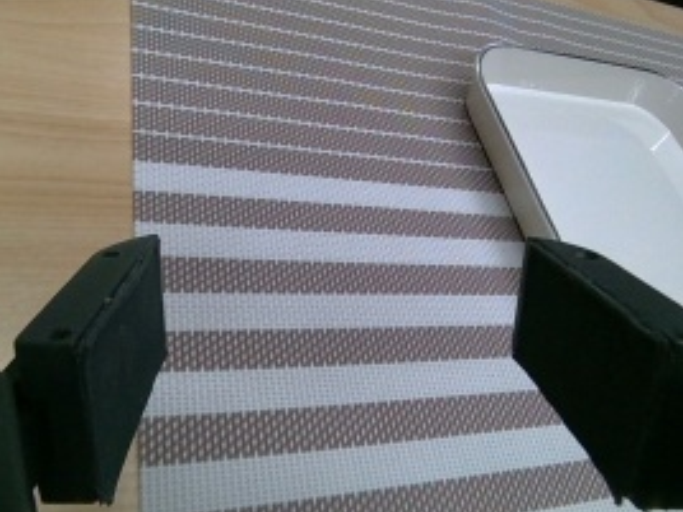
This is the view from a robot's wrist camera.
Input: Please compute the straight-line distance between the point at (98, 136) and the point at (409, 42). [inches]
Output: 6.2 inches
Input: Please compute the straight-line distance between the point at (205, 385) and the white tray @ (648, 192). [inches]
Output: 9.2 inches
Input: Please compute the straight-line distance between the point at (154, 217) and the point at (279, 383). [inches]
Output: 2.4 inches
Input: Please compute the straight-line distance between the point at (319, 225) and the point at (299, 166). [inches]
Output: 1.0 inches
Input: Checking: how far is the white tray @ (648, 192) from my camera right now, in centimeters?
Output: 27.5 centimeters
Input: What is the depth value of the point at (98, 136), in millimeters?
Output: 166 millimeters
